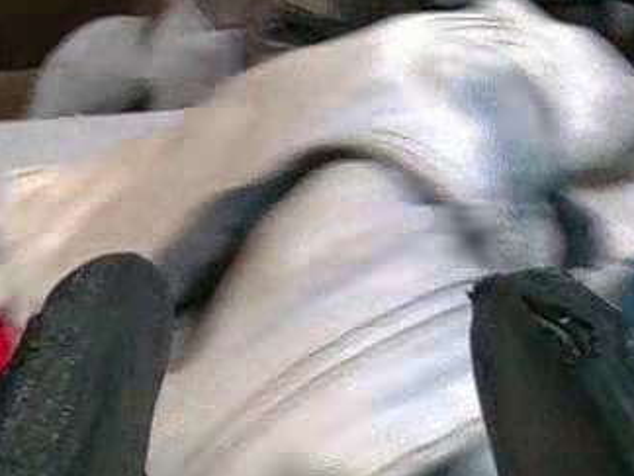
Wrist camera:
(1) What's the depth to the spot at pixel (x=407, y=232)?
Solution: 190 millimetres
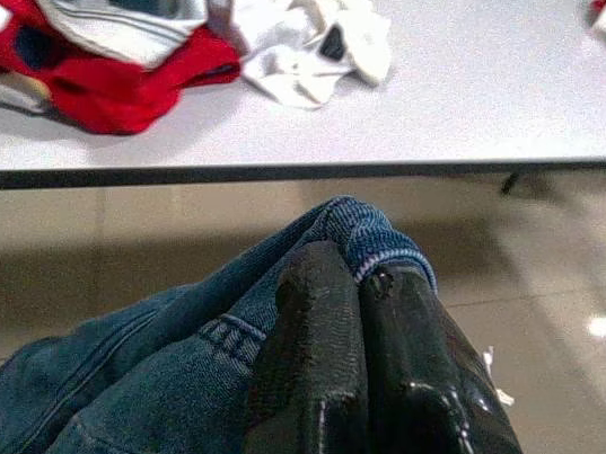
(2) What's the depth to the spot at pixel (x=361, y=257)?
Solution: 83 millimetres
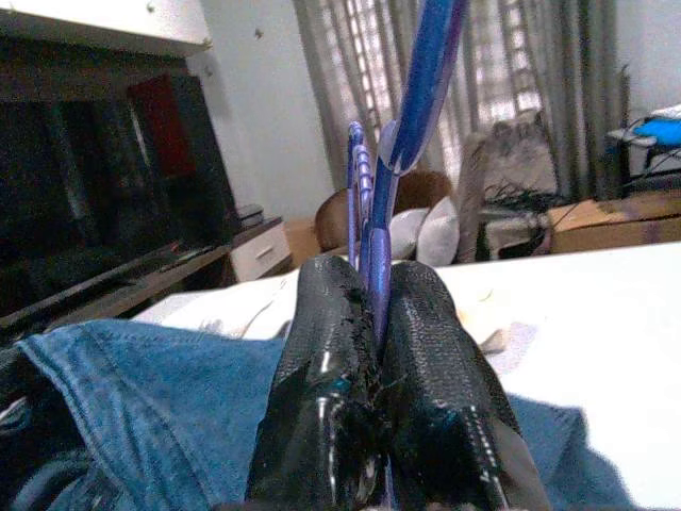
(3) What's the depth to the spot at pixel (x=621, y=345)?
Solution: 433 millimetres
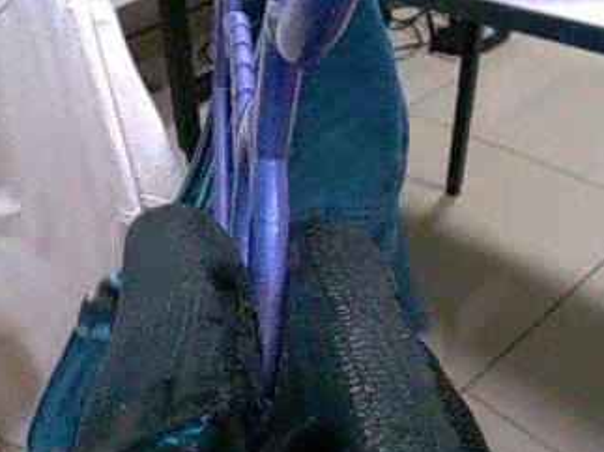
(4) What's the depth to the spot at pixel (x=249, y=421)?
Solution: 63 millimetres
